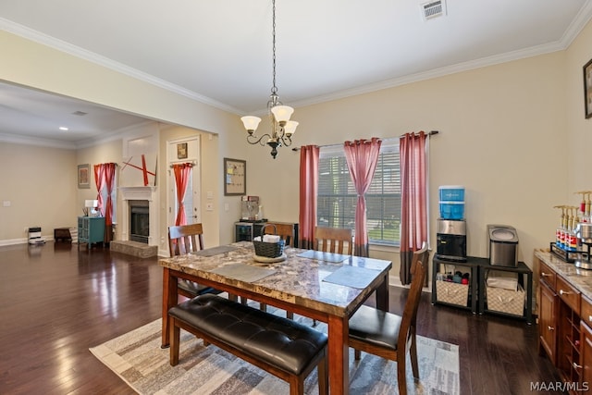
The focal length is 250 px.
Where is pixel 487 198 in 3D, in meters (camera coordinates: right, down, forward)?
(2.28, 0.01, 3.02)

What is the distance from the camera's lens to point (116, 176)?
661cm

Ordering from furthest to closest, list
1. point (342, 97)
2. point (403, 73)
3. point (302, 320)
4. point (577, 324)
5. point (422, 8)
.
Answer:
1. point (342, 97)
2. point (403, 73)
3. point (302, 320)
4. point (422, 8)
5. point (577, 324)

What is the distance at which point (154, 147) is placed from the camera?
559 cm

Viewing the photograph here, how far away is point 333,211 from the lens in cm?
415

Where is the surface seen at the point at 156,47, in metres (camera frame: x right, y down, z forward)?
(-1.49, -1.60, 2.72)

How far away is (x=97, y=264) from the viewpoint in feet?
16.2

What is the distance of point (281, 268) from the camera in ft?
6.19

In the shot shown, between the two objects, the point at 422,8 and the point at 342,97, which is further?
the point at 342,97

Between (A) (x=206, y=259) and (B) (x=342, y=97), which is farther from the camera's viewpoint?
(B) (x=342, y=97)

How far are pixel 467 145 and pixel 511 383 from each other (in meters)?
2.44

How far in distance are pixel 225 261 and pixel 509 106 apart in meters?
3.50

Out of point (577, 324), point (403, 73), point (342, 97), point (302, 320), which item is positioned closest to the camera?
point (577, 324)

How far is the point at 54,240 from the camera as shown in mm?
7520

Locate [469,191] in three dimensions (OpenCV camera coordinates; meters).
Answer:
(2.13, -0.08, 3.12)

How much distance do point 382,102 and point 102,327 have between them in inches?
170

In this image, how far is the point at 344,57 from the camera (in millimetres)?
2943

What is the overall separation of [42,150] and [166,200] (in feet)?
17.5

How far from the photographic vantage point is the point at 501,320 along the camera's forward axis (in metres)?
2.66

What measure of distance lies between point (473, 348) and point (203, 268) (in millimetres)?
2363

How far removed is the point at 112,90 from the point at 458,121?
4.22 metres

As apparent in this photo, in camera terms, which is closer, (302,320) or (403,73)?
(302,320)

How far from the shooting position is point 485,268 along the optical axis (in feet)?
8.97
